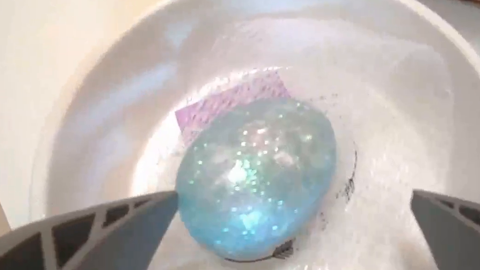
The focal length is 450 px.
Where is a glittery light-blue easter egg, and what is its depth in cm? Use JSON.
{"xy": [255, 174], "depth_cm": 11.9}
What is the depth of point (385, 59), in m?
0.161
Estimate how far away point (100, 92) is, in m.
0.146
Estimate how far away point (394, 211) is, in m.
0.149
